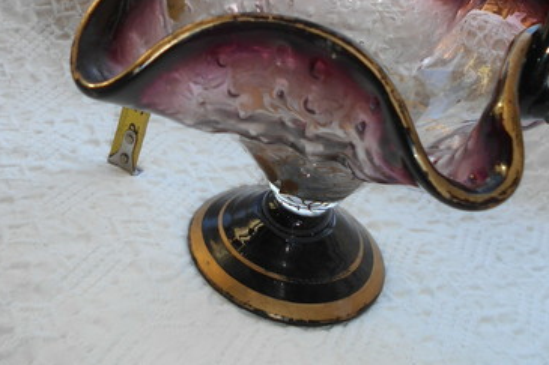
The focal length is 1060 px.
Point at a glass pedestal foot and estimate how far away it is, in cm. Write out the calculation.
Position in the image: (286, 259)
Opposite edges: (190, 227), (381, 289)
Apparent size = √((381 - 190)² + (289 - 227)²) = 201 px
True size ≈ 8.6 cm
Distance = focal length × true size / apparent size = 1060 × 8.6 / 201 = 45.4 cm
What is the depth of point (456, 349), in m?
0.44
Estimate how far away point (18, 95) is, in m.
0.56
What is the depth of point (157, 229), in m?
0.47
